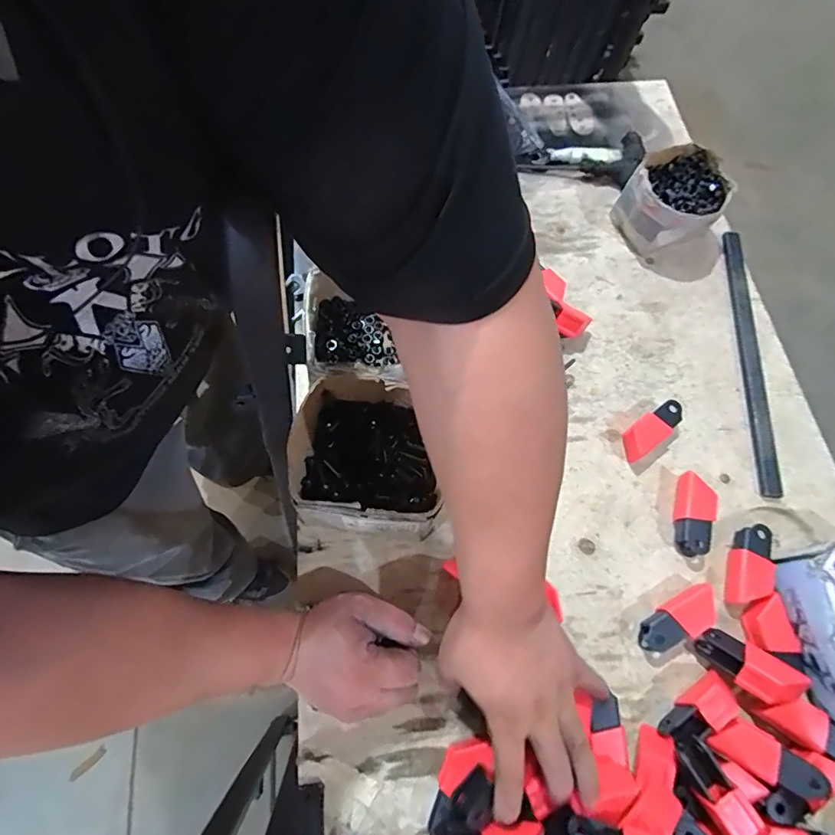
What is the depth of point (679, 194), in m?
0.613
